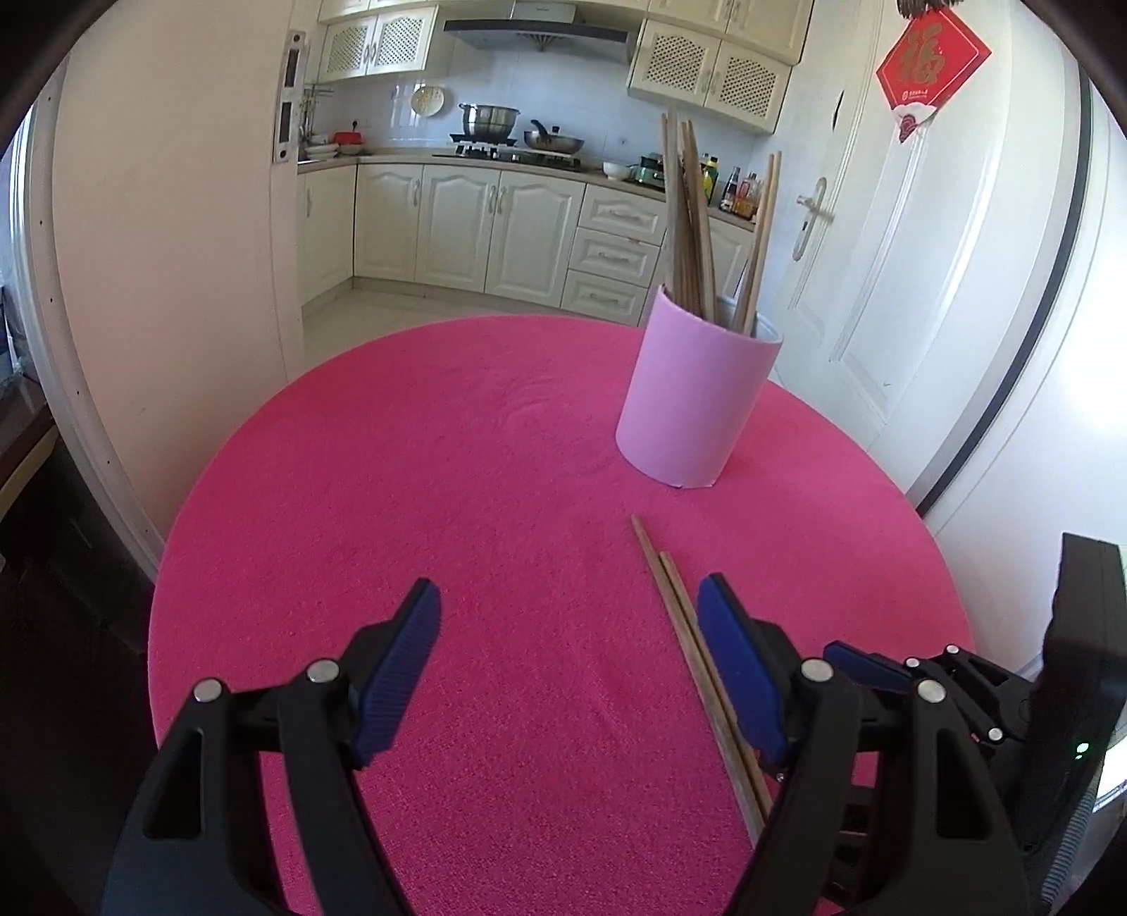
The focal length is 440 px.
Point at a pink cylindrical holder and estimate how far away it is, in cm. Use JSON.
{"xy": [698, 380], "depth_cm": 22.8}
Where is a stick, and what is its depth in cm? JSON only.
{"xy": [745, 796], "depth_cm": 13.3}
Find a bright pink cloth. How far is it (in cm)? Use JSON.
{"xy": [553, 774], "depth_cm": 13.7}
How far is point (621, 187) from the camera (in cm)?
169.3
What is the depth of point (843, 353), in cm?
68.8
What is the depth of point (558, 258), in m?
1.972
